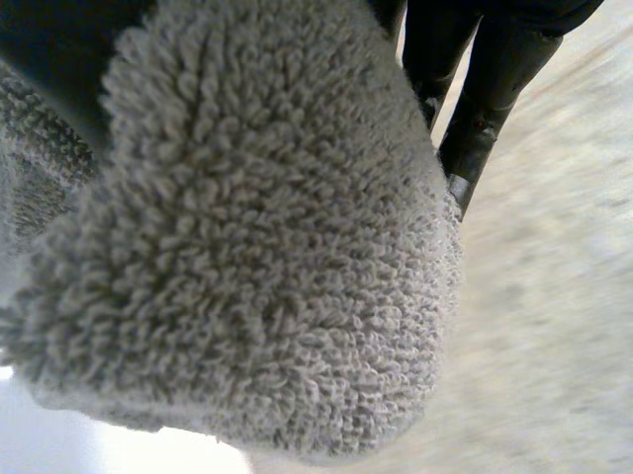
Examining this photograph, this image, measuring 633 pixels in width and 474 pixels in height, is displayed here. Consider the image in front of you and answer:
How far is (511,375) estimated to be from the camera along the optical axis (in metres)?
0.444

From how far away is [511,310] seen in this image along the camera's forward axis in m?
0.471

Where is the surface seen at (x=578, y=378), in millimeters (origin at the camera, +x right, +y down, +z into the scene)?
(291, 160, 424)

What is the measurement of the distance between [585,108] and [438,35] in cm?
57.4

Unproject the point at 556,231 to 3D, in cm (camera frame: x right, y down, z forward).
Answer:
(30.9, -0.3, 49.1)

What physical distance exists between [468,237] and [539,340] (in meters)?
0.150

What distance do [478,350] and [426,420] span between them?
10.3 cm

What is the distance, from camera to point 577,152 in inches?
20.58

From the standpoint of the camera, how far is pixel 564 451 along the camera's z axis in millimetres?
404

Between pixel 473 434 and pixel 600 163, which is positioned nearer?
pixel 473 434

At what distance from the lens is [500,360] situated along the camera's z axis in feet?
1.488

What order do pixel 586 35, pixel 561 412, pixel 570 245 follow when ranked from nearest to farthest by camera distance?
pixel 561 412
pixel 570 245
pixel 586 35

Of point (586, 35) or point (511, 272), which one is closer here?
point (511, 272)

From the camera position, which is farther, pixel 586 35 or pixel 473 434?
pixel 586 35

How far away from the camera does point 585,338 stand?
43.7cm

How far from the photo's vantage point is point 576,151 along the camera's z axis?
524 millimetres

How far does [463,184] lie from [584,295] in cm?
44.3

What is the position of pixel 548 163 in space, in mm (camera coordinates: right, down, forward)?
(322, -97, 529)

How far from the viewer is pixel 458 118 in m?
0.118

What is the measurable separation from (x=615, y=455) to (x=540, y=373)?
0.093 metres

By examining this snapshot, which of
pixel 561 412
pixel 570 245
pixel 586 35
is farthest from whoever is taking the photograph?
pixel 586 35

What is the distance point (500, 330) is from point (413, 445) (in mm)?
170

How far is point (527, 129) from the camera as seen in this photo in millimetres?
558
